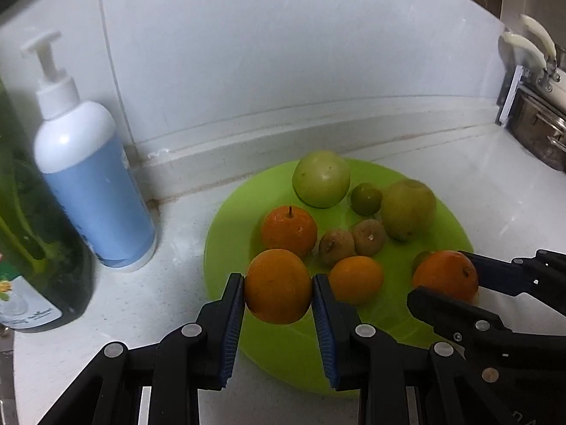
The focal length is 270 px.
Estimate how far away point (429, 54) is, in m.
0.28
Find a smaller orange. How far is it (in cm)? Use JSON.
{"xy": [289, 227], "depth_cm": 18.2}
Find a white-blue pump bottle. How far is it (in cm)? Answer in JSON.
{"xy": [81, 159], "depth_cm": 11.7}
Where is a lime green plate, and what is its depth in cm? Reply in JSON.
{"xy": [286, 351], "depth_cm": 14.2}
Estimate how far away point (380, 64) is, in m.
0.27
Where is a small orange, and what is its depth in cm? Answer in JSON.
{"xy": [277, 291], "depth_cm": 10.5}
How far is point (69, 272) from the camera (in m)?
0.15
